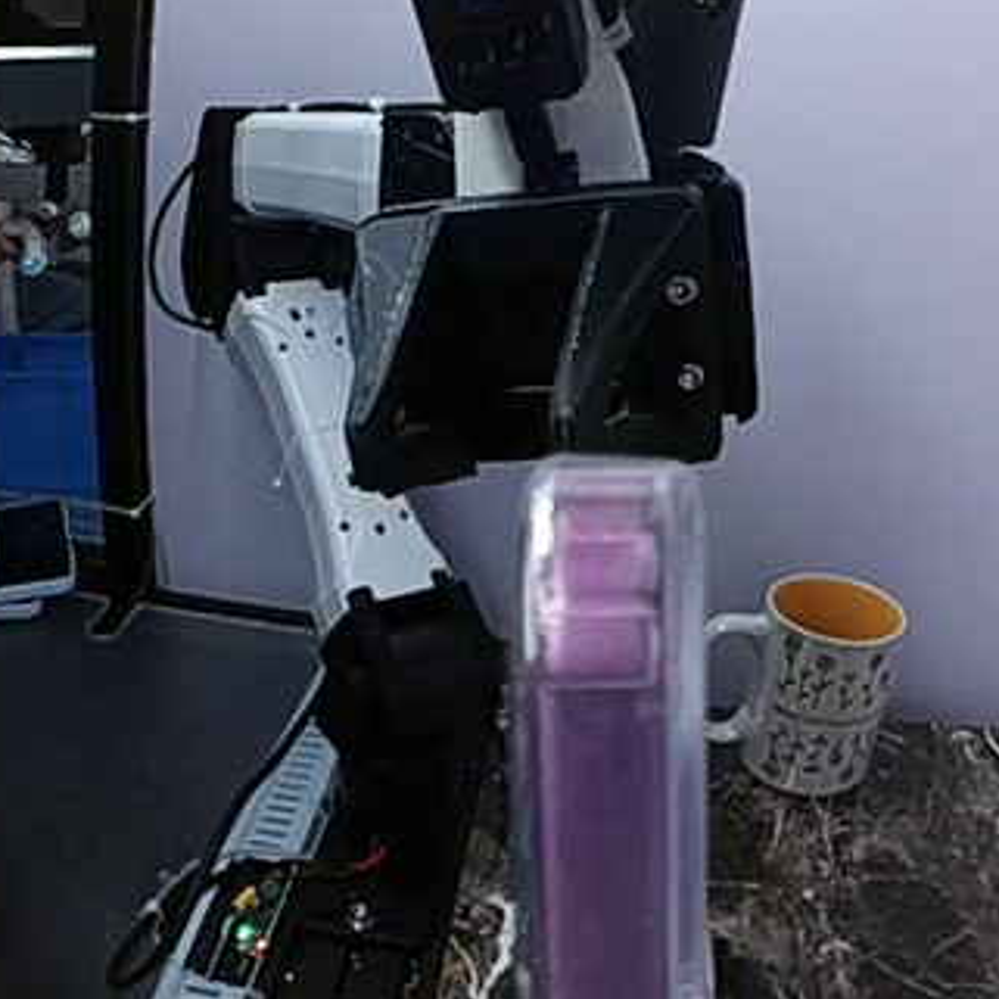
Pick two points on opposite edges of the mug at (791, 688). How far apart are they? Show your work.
Real size ≈ 13.8 cm
Edge pixels: (768, 787), (819, 575)
Apparent size = √((819 − 768)² + (787 − 575)²) = 218 px
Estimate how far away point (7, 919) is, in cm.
44.4
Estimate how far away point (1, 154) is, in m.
0.735
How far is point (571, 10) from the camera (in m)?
0.226
